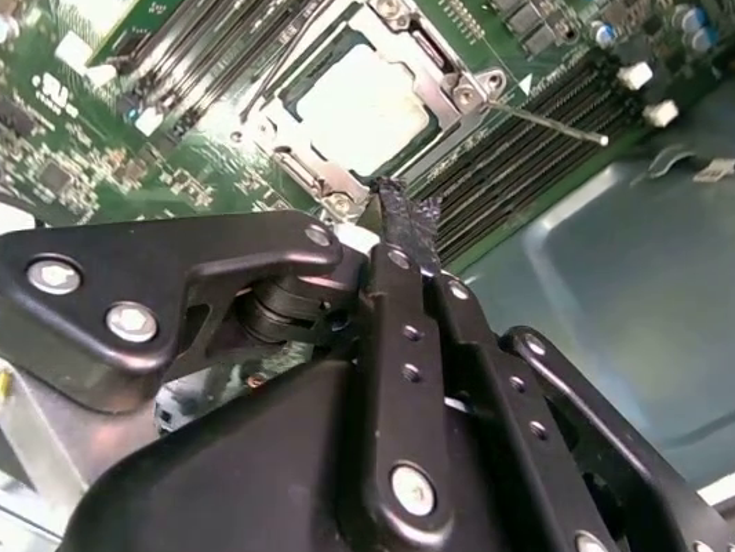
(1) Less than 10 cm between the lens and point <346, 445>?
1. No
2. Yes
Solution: 2. Yes
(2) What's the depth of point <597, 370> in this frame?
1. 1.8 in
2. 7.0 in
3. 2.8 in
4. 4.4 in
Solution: 2. 7.0 in
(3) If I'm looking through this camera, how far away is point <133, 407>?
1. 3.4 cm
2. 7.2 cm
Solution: 2. 7.2 cm
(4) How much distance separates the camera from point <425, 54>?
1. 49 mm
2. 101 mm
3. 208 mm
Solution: 3. 208 mm
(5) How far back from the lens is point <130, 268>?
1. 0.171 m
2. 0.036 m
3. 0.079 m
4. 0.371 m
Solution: 3. 0.079 m
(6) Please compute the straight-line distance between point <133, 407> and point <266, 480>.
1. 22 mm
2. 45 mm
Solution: 1. 22 mm
